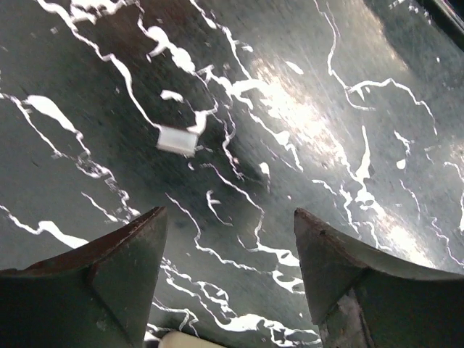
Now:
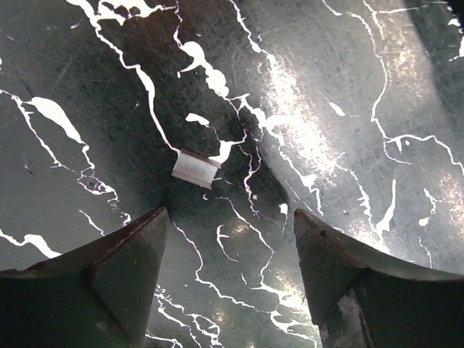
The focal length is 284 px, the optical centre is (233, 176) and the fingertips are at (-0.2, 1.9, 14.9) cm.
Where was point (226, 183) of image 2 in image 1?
[207, 150]
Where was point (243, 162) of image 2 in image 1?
[218, 129]
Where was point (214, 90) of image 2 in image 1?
[181, 67]
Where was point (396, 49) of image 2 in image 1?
[337, 3]
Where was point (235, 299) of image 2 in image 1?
[236, 262]
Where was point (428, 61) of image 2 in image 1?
[369, 10]
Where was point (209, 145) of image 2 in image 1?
[186, 117]
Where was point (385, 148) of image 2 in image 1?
[348, 98]
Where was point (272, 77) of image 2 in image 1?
[231, 47]
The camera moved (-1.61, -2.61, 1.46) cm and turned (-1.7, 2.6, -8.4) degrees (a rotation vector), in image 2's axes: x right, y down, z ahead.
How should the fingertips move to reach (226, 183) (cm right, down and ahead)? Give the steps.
Match in image 1: (207, 150)
Lens distortion: small
With the camera's turn undone = (207, 150) rotated by (1.7, -2.6, 8.4) degrees = (199, 137)
Parallax in y = 137 - 183 = -46 px
Pixels from centre = 137 - 176 = -39 px
Depth = (focal length × move down - pixels from centre × move ahead) / parallax = (284 × (-2.61) - (-39) × 1.46) / (-46) = (-741.24 - (-56.94)) / (-46) = -684.3 / (-46) = 14.9 cm
Right of the camera = (x - centre x) × depth / focal length = (226 - 233) × 14.9 / 284 = -0.4 cm
Down from the camera = (y - centre y) × depth / focal length = (183 - 176) × 14.9 / 284 = 0.4 cm
Offset = (right, down, depth) - fingertips = (-0.4, 0.4, 14.9) - (-0.2, 1.9, 14.9) = (-0.2, -1.5, 0.0) cm
Between the fingers? maybe
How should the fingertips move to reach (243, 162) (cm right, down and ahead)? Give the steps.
Match in image 1: (218, 129)
Lens distortion: small
With the camera's turn undone = (218, 129) rotated by (1.7, -2.6, 8.4) degrees = (213, 118)
Parallax in y = 118 - 162 = -44 px
Pixels from centre = 118 - 176 = -58 px
Depth = (focal length × move down - pixels from centre × move ahead) / parallax = (284 × (-2.61) - (-58) × 1.46) / (-44) = (-741.24 - (-84.68)) / (-44) = -656.56 / (-44) = 14.9 cm
Right of the camera = (x - centre x) × depth / focal length = (243 - 233) × 14.9 / 284 = 0.5 cm
Down from the camera = (y - centre y) × depth / focal length = (162 - 176) × 14.9 / 284 = -0.7 cm
Offset = (right, down, depth) - fingertips = (0.5, -0.7, 14.9) - (-0.2, 1.9, 14.9) = (0.7, -2.6, 0.0) cm
Between the fingers? no
